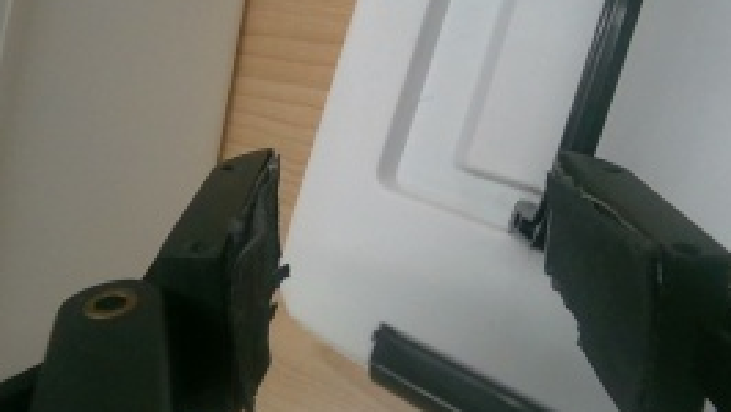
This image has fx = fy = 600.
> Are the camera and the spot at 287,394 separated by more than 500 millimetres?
No.
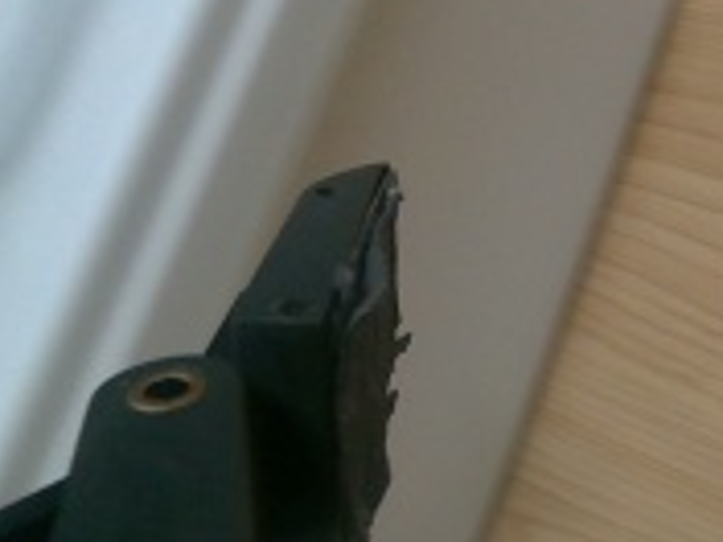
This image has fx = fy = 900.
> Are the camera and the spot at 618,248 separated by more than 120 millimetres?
Yes.
